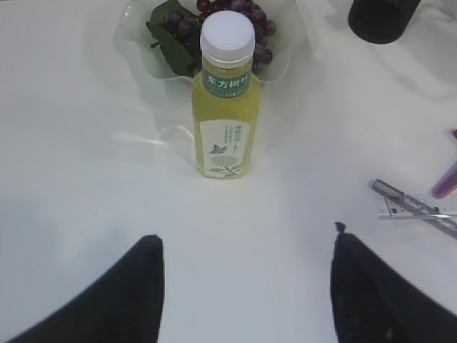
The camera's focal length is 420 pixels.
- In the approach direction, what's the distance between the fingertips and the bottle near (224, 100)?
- 240 mm.
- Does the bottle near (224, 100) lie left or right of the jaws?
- Left.
